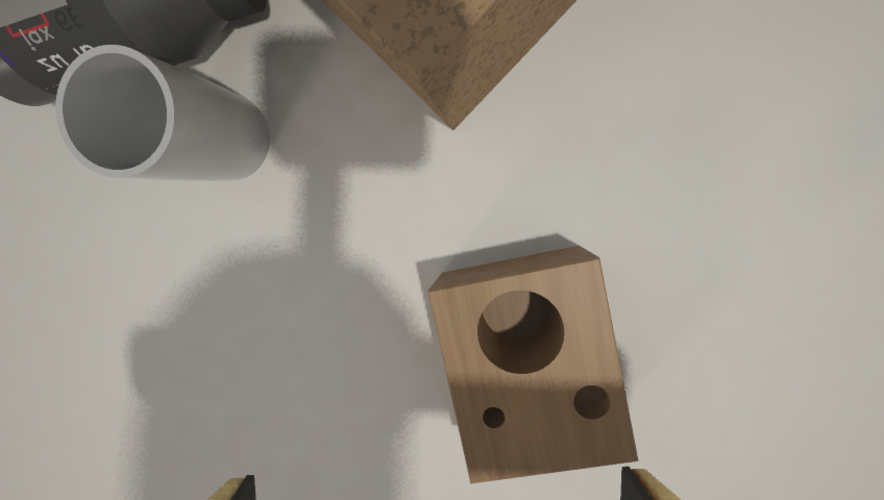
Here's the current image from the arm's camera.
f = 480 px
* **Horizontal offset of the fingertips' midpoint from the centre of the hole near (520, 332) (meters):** 0.046
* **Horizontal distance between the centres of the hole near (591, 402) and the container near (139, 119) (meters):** 0.175
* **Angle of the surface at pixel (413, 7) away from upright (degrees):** 90
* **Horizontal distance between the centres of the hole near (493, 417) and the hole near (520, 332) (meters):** 0.031
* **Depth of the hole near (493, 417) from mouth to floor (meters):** 0.011
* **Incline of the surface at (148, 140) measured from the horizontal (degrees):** 89
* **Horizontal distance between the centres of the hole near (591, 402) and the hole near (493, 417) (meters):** 0.033
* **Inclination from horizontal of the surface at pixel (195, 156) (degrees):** 90
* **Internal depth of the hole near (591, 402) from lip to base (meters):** 0.008
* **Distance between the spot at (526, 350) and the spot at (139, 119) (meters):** 0.169
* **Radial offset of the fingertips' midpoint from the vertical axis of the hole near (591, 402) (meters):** 0.050
